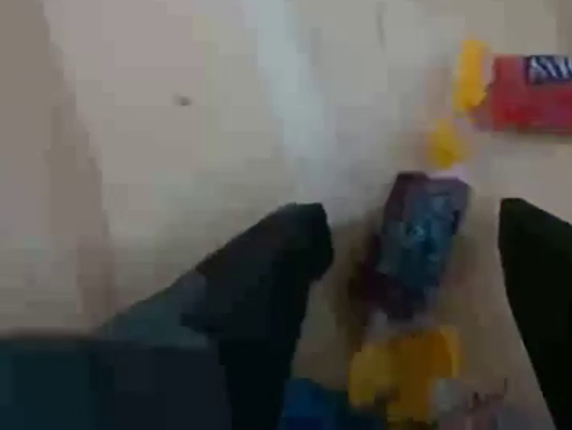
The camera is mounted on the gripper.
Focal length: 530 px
What distance is the dark purple wrapped sweet at pixel (412, 231) from the camera at?
Approximately 4.1in
